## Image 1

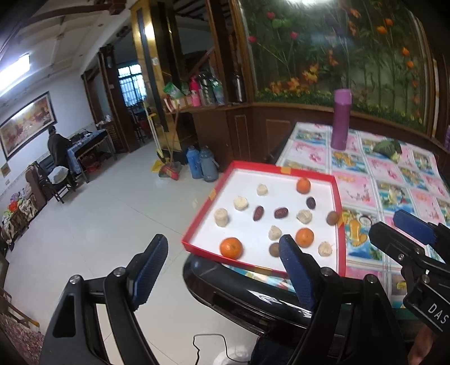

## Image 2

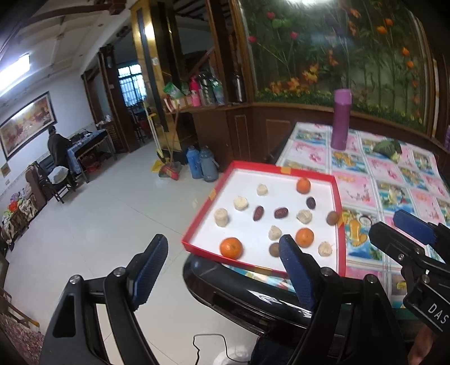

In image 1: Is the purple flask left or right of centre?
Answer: right
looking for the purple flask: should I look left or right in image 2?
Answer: right
